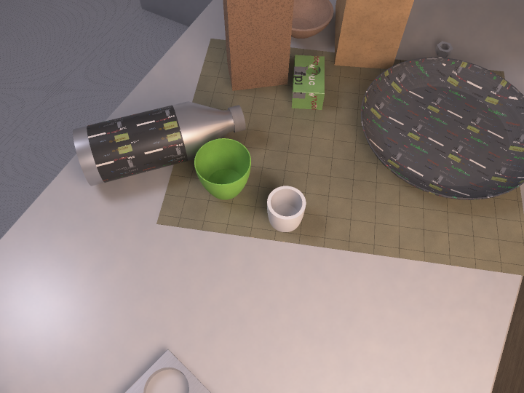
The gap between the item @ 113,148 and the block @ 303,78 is 73mm.
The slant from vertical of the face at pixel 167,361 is 90 deg.
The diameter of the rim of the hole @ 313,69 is 20mm.
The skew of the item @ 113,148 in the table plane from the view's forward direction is 71 deg.
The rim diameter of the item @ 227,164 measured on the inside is 59mm.
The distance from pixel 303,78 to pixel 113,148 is 250mm.
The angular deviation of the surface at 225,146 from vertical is 6 deg.
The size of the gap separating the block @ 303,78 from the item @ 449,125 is 47mm.
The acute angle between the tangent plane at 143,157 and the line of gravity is 22 deg.
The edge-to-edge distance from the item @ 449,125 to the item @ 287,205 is 103mm.
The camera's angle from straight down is 31 deg.
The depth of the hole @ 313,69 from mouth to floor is 7mm.
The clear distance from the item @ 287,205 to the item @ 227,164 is 30mm.
